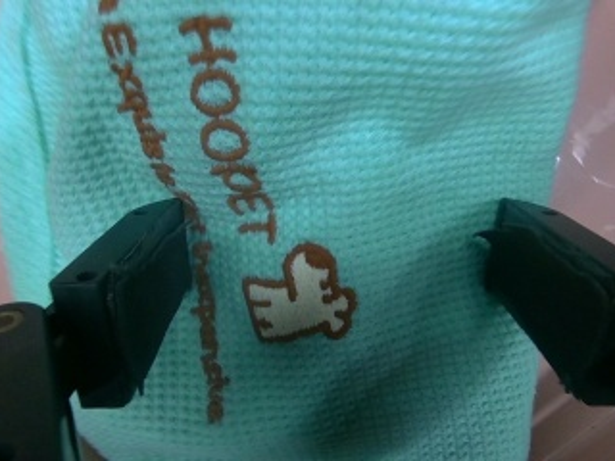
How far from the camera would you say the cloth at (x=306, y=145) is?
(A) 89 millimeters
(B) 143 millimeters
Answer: (A)
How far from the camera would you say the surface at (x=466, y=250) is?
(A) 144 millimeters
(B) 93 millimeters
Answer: (B)
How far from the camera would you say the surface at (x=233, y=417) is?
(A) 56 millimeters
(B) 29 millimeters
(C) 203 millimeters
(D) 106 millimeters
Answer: (D)
